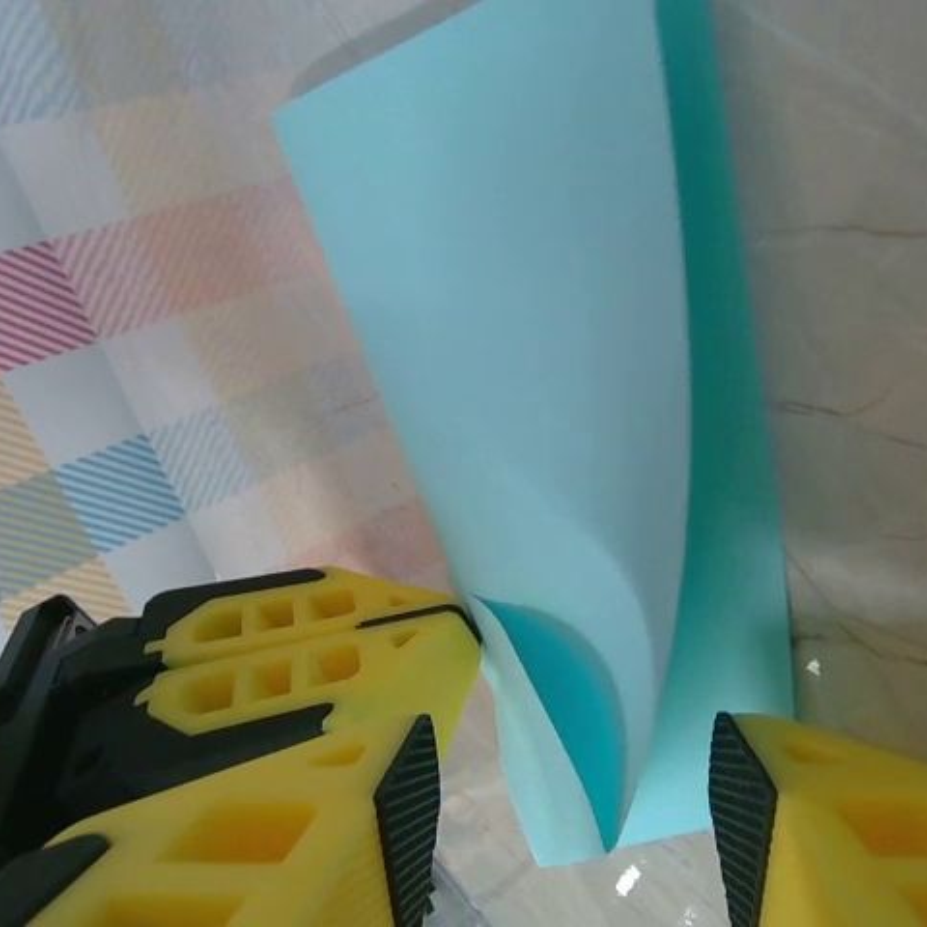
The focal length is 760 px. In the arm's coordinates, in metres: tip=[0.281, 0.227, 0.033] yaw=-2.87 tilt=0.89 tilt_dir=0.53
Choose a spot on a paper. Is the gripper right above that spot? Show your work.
Paper: pixel (532, 348)
Going straight down, the gripper lands at: (704, 651)
Gap right in the picture ≈ -0.034 m
Gap up in the picture ≈ 0.033 m
Picture right, in the arm's axes = (cos(yaw), sin(yaw)) = (cos(-2.87), sin(-2.87)) = (-0.963, -0.268)
Picture up, in the arm's axes = (-sin(yaw), cos(yaw)) = (0.268, -0.963)
Move = gap right · picture right + gap up · picture up = -0.034 · (-0.963, -0.268) + 0.033 · (0.268, -0.963) = (0.042, -0.023) m
New position = tip + move = (0.281, 0.227) + (0.042, -0.023) = (0.323, 0.204) m
Distance to move = √(0.042² + (-0.023)²) = 0.048 m
Lined up (within 0.02 m)? 0.048 ≥ 0.02, so no
